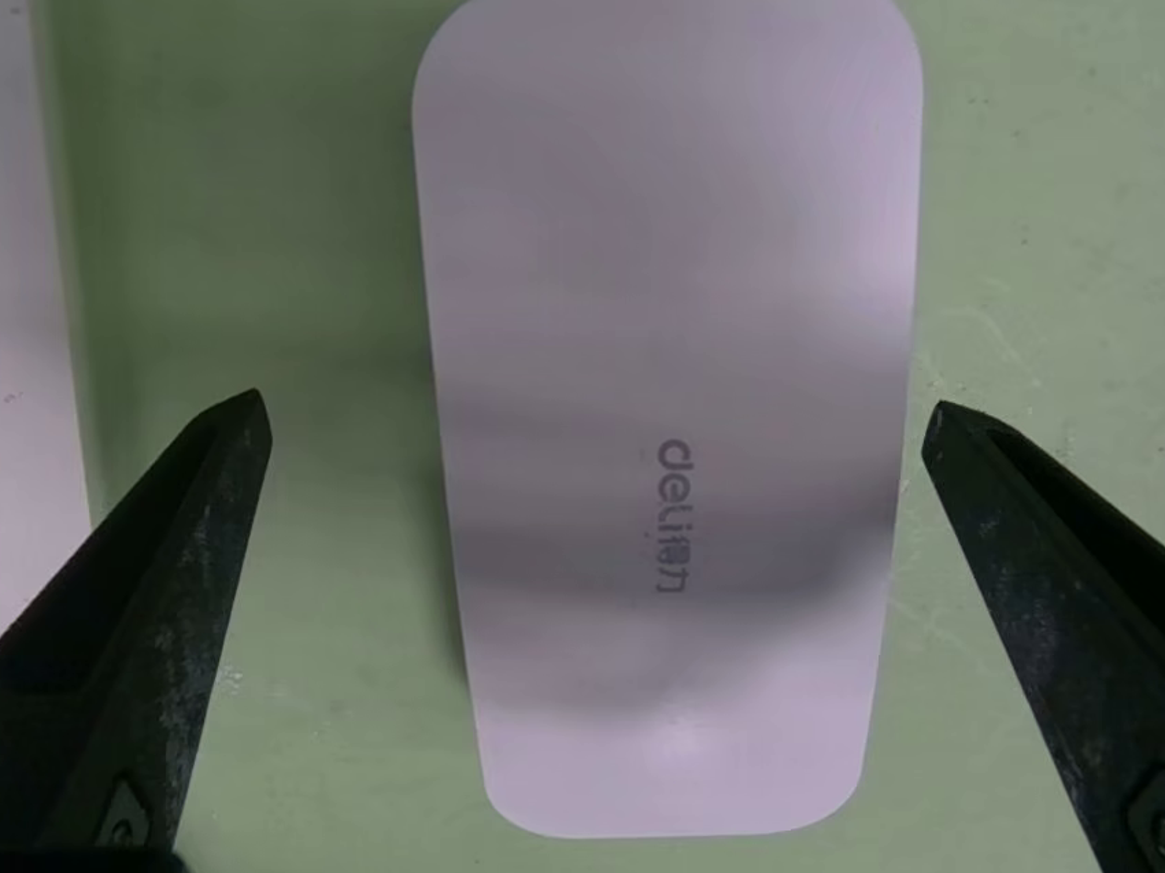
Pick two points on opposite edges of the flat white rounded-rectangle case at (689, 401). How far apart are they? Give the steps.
True size ~ 6.0 cm
Opposite edges: (438, 414), (906, 390)
Size in the image = sqrt((906 - 438)**2 + (414 - 390)**2) = 469 px
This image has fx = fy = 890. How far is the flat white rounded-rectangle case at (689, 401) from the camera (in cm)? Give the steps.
Depth = focal length * true size / size in the image = 890 * 6.0 / 469 = 11.4 cm
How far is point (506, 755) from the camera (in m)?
0.14
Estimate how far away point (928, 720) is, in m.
0.17
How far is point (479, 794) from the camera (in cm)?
17.7
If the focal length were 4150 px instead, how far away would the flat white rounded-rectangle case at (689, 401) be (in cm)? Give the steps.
Depth = focal length * true size / size in the image = 4150 * 6.0 / 469 = 53.1 cm
